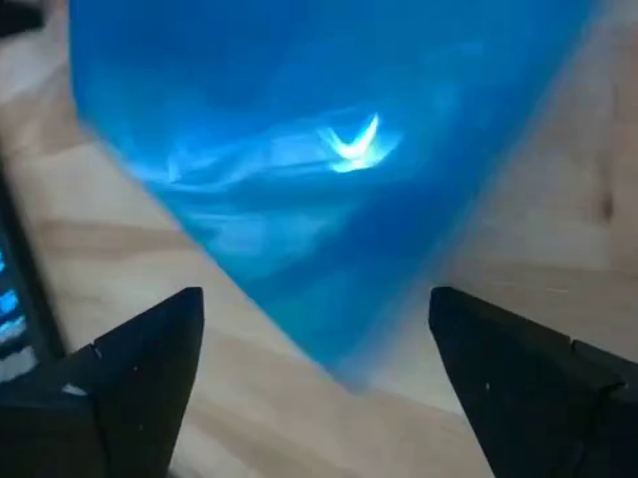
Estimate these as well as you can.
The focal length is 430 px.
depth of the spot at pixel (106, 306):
23.4 centimetres
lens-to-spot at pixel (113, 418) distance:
5.9 centimetres
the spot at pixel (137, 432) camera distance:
6.6 centimetres
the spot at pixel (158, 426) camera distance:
7.5 centimetres
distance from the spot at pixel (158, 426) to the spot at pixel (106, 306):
18.3 centimetres
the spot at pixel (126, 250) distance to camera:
19.7 centimetres
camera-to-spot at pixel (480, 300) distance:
9.5 centimetres
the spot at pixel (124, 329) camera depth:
7.8 centimetres
